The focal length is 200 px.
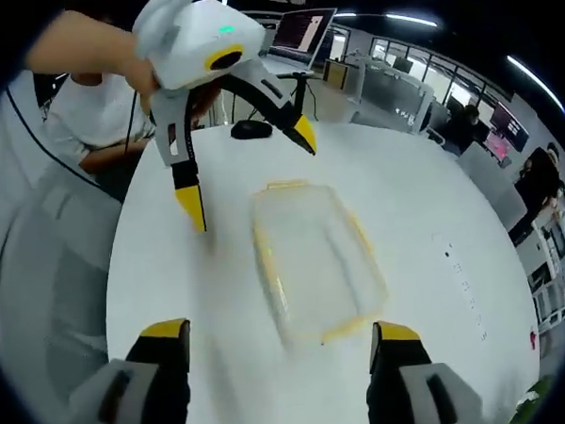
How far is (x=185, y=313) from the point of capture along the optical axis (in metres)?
0.19

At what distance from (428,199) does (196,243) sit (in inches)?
19.97

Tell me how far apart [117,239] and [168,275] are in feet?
0.43

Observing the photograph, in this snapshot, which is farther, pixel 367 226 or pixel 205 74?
pixel 367 226

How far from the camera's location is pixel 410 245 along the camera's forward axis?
0.29 meters

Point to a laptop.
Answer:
[301, 33]

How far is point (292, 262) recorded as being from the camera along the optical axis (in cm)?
25.6

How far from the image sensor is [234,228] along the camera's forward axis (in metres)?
0.28

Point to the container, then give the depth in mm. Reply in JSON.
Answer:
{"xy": [315, 265], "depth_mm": 256}

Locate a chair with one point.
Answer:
[40,288]

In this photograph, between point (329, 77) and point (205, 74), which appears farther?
point (329, 77)

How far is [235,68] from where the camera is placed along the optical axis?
142mm

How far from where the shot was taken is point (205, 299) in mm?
210

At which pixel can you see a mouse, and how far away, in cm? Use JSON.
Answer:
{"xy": [250, 128], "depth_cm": 44.5}

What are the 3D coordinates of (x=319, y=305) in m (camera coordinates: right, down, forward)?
(0.046, 0.114, 0.220)

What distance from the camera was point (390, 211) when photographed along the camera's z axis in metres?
0.34

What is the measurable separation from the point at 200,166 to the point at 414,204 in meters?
0.46

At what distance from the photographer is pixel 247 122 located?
1.473 feet

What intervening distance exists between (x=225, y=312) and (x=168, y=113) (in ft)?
0.70

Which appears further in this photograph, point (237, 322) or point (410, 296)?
point (410, 296)

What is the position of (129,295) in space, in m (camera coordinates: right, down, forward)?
(-0.208, 0.109, 0.191)
